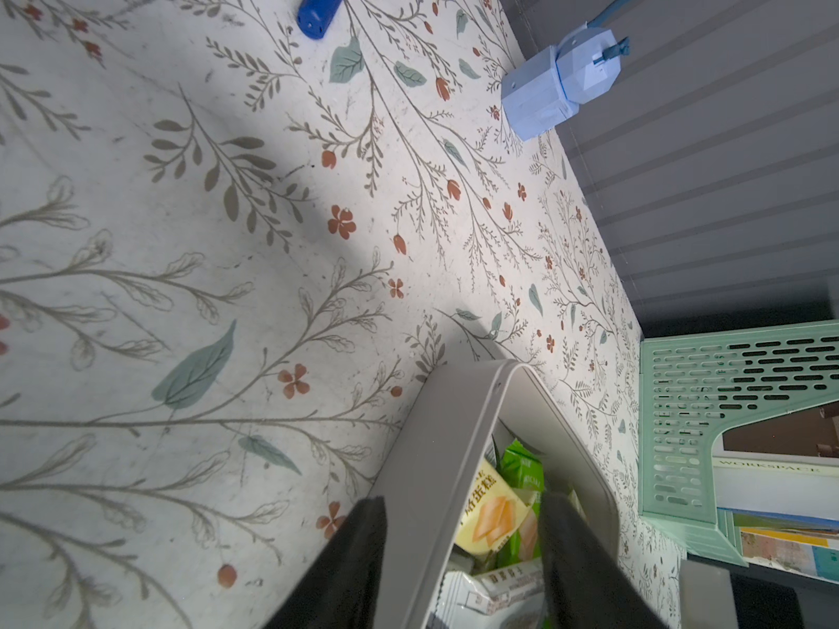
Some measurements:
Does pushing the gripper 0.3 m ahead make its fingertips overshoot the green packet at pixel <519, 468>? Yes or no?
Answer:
yes
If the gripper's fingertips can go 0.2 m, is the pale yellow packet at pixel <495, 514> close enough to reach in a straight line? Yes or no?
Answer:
yes
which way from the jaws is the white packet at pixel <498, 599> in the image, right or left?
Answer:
right
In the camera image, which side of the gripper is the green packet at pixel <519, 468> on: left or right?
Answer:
right
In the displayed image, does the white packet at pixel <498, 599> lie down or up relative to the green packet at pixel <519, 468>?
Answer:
down
